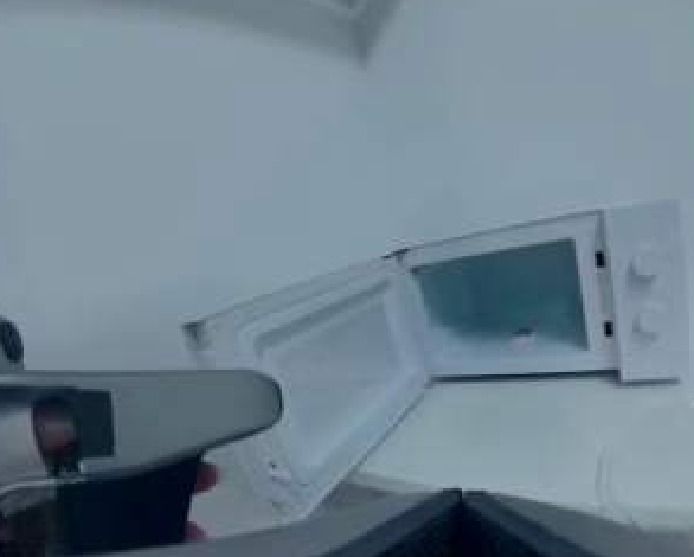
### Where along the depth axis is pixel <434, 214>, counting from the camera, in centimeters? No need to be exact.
The camera is 93 centimeters from pixel <434, 214>.

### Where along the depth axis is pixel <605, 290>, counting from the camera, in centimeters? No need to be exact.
The camera is 39 centimeters from pixel <605, 290>.

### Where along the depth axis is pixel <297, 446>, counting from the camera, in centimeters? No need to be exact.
The camera is 40 centimeters from pixel <297, 446>.

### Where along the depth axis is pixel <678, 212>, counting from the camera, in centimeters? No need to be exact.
The camera is 29 centimeters from pixel <678, 212>.

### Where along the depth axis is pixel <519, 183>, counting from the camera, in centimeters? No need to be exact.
The camera is 75 centimeters from pixel <519, 183>.

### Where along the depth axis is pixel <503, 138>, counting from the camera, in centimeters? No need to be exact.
The camera is 76 centimeters from pixel <503, 138>.

